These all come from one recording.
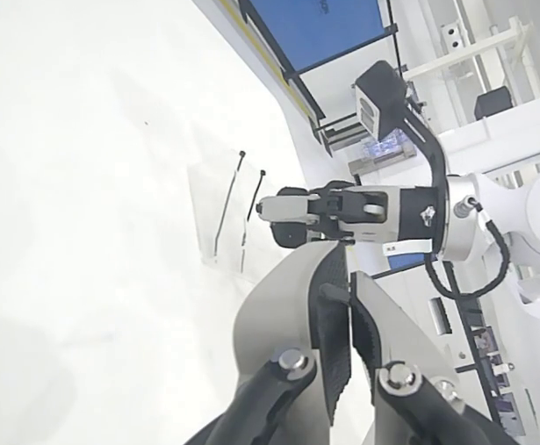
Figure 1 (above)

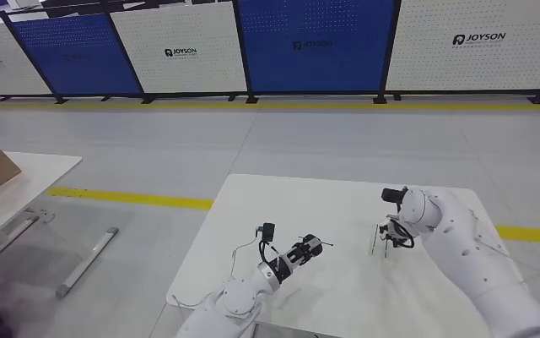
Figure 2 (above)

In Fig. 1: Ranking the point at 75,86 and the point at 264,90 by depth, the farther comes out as the point at 264,90.
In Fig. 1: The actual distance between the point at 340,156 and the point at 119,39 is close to 4465 mm.
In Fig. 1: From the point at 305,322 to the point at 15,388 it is 135 mm.
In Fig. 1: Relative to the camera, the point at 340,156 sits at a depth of 4663 mm.
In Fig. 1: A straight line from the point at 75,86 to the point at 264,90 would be 425 mm long.
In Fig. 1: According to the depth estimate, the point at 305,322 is 102 mm from the camera.
